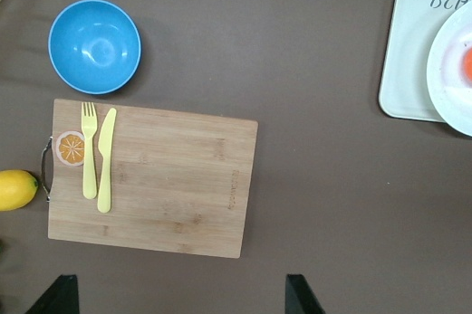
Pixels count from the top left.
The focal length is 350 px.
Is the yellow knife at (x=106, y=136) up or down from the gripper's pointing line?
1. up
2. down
1.
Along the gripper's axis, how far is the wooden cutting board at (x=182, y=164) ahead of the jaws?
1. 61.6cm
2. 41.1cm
2.
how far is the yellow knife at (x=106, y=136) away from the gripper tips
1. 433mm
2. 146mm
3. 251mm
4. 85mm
1.
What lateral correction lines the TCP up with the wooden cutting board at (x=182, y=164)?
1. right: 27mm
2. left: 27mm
2.
